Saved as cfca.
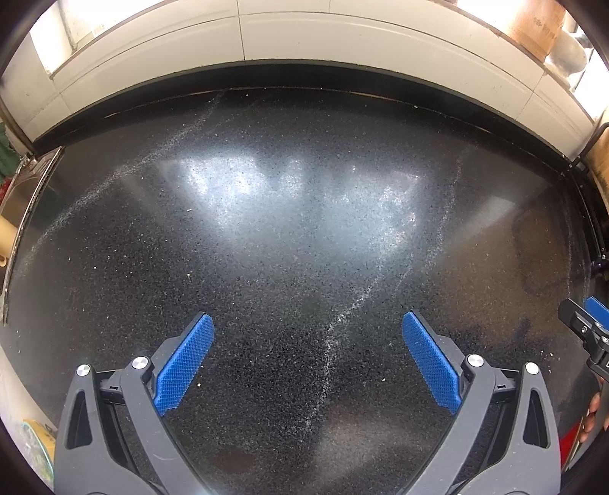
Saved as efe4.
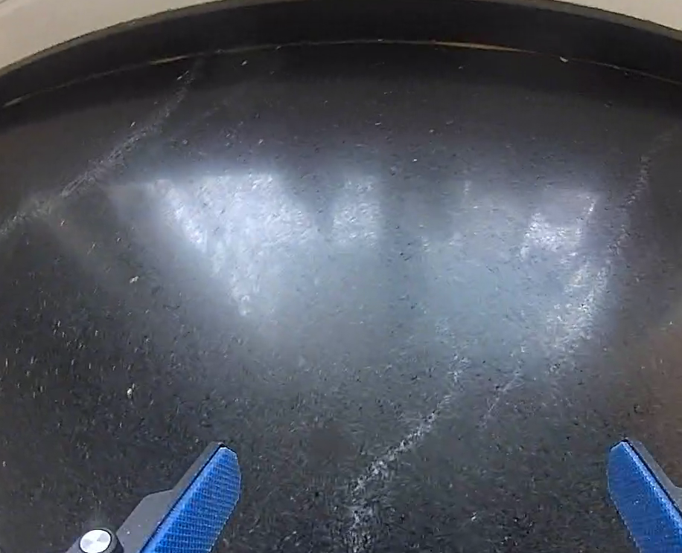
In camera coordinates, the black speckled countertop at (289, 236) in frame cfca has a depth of 168 millimeters.
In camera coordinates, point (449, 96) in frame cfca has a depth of 217 millimeters.
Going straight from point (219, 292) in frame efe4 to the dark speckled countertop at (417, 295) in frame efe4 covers 86 millimeters.
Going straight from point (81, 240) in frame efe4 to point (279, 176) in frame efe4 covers 119 millimeters.
